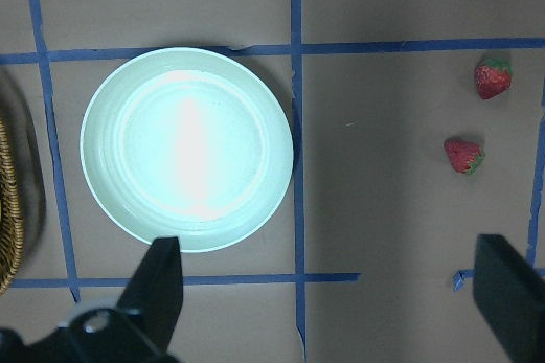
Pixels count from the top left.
1. Advance the TCP 10 cm along its approach direction: would it remain short of the plate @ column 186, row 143? Return JSON.
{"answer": true}
2. Please report the left/right offset of the plate from the gripper. (in cm) Return JSON. Count right as positive.
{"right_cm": -11.9}
